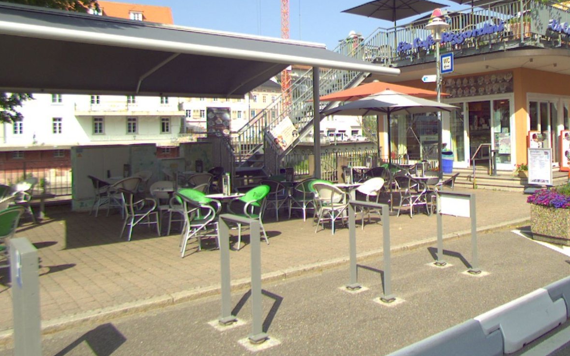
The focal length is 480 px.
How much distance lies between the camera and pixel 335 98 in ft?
47.7

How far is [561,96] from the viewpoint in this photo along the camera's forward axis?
1414cm

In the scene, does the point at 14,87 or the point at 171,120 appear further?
the point at 171,120

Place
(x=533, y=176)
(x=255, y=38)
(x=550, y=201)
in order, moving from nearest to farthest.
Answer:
1. (x=550, y=201)
2. (x=255, y=38)
3. (x=533, y=176)

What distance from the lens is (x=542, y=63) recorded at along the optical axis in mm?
12988

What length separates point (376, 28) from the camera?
15.9 metres

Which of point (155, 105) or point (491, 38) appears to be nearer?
point (491, 38)

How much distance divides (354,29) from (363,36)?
1.40ft

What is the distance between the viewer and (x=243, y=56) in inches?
259

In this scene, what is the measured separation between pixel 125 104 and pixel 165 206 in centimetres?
5086

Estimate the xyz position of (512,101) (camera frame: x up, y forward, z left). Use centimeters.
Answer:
(211, 1322, -661)

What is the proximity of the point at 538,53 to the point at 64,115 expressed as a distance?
2155 inches

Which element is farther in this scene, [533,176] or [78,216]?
[533,176]

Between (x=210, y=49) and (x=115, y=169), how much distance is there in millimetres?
6065

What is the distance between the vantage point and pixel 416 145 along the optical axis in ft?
60.2

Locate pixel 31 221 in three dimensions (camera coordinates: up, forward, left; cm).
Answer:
(-74, 982, 470)

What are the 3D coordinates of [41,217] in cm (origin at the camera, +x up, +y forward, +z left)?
(-70, 1021, 470)

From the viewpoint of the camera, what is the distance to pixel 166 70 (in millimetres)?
10265

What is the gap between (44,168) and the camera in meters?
11.4

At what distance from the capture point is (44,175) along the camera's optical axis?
1139 cm

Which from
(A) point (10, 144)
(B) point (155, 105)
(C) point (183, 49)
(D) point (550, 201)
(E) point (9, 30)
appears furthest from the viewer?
(B) point (155, 105)

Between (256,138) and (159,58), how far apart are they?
5.55m

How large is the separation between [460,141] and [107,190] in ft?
34.8
